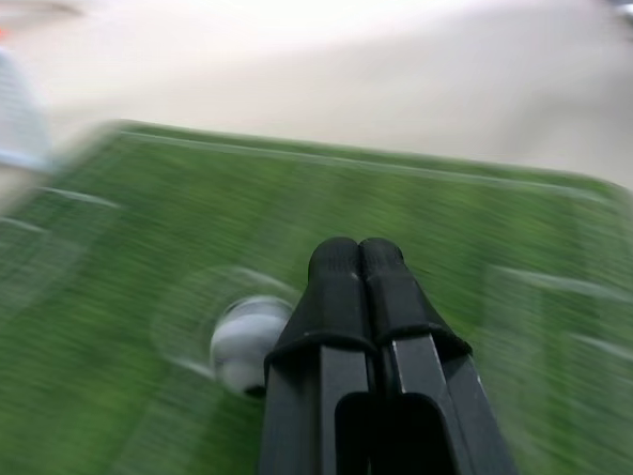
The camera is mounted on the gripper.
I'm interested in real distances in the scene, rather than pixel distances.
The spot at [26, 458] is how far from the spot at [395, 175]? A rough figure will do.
around 15 cm
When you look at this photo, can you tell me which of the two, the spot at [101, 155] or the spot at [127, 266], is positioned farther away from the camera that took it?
the spot at [101, 155]
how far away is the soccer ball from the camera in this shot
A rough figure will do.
around 10 cm
